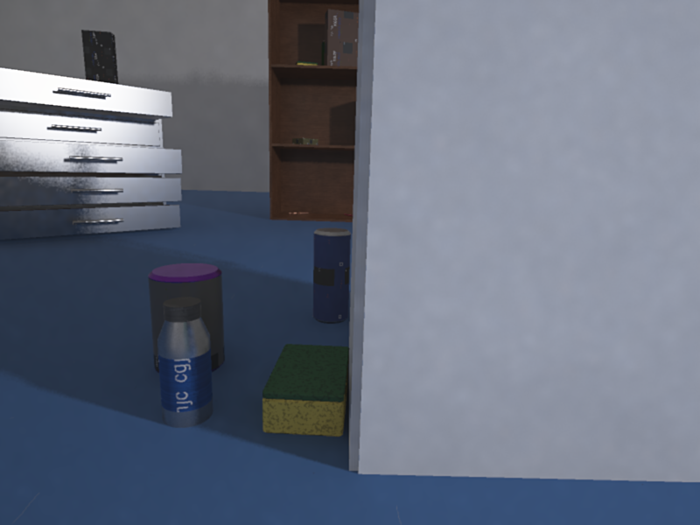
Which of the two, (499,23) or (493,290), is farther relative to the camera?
(493,290)

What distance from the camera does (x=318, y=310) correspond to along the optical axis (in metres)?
0.635

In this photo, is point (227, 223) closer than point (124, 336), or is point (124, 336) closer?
point (124, 336)

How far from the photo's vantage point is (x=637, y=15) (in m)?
0.260

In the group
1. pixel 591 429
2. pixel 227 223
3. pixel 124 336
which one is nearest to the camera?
pixel 591 429

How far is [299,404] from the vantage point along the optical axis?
14.24 inches

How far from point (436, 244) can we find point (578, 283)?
0.100 m

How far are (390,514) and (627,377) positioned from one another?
0.190 m

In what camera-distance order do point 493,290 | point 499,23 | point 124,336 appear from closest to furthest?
point 499,23 → point 493,290 → point 124,336

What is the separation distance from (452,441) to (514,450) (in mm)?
46

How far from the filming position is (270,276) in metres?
0.906

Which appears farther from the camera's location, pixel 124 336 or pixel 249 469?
pixel 124 336

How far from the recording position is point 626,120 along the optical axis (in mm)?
272

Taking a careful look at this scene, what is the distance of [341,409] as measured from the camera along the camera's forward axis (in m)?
0.362

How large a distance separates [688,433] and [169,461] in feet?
1.255

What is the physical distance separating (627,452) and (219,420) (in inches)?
12.81

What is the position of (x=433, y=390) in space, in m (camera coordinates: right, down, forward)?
(0.059, 0.091, 0.310)

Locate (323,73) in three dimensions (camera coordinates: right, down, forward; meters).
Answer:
(-0.112, -0.793, 1.836)

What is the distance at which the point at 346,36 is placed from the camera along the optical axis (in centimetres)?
178.0

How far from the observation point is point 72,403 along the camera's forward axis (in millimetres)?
407

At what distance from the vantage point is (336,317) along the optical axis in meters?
0.632

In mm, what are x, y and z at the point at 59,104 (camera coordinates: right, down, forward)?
(-804, -436, 1211)

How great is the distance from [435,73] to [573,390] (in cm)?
23.5
